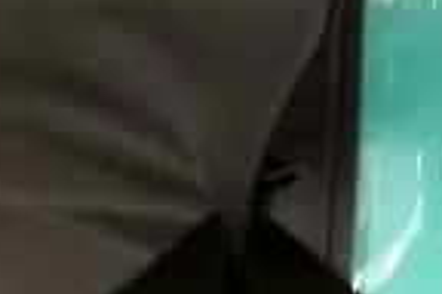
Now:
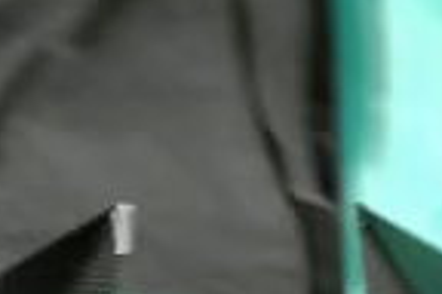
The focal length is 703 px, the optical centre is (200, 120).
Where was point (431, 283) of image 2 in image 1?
on the gripper
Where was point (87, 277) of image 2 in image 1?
on the gripper
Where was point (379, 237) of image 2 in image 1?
on the gripper
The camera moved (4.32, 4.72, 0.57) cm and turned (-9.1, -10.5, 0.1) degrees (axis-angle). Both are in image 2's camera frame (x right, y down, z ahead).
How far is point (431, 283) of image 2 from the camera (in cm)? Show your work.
In image 1: it moves with the camera, so can't triangulate
Depth ≈ 12.3 cm
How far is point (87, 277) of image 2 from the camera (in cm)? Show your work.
In image 1: it moves with the camera, so can't triangulate
Depth ≈ 13.5 cm
